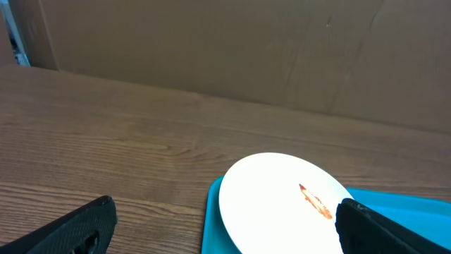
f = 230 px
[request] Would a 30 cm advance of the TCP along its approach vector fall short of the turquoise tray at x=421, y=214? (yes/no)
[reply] no
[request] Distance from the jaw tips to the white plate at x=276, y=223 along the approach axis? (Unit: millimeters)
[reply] Close to 136 mm.
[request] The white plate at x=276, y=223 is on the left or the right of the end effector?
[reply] Should be right.
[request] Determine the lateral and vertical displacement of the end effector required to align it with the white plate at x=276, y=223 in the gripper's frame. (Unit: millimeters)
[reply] Aligning the claw with the white plate at x=276, y=223 in the end effector's frame takes 64 mm right and 165 mm down.
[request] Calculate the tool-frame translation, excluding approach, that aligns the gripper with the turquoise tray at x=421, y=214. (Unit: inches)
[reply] It's 11.8 in right and 7.9 in down in the gripper's frame.
